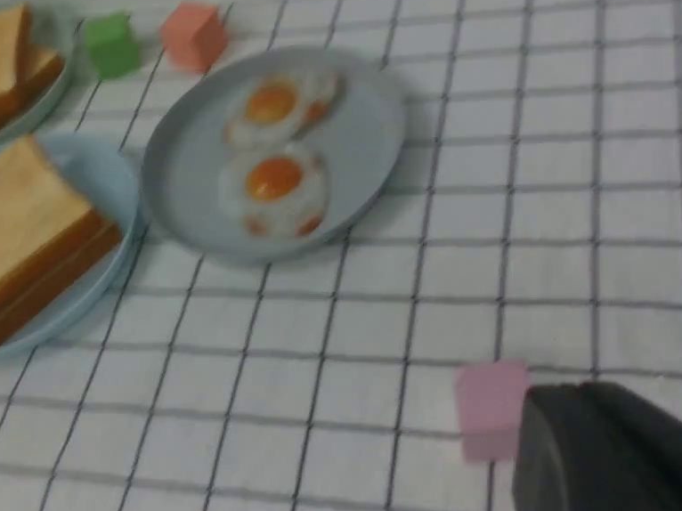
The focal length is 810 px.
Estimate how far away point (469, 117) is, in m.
0.547
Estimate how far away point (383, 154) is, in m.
0.541
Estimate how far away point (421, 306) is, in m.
0.470
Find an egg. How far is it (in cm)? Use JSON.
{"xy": [271, 181], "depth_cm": 54.5}
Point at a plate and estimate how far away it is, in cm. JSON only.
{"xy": [354, 139], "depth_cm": 56.1}
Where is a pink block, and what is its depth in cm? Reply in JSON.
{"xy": [492, 384], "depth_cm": 38.9}
